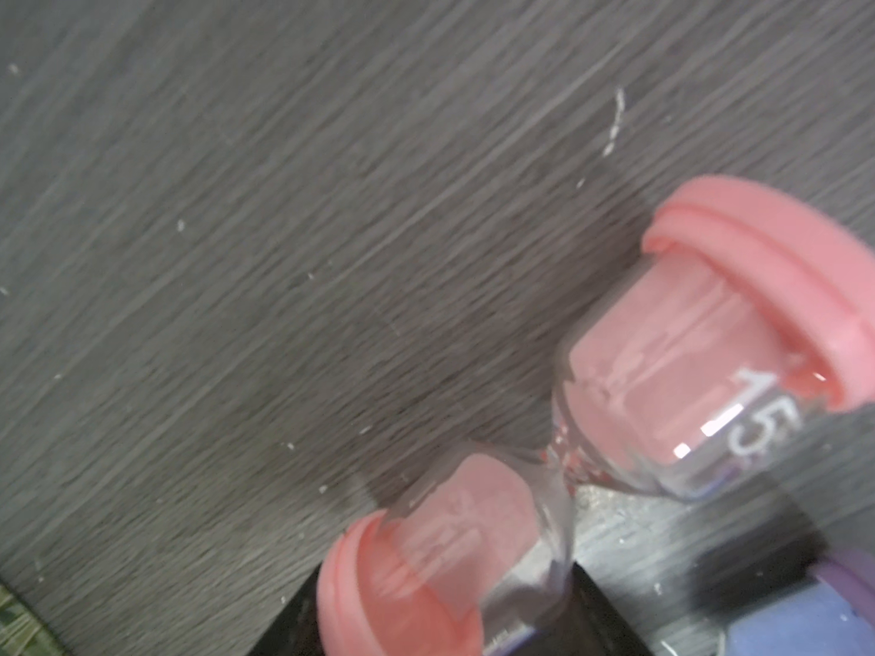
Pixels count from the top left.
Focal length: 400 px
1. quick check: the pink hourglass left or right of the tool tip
Right.
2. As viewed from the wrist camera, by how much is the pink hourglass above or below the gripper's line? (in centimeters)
Up 6.3 centimetres.
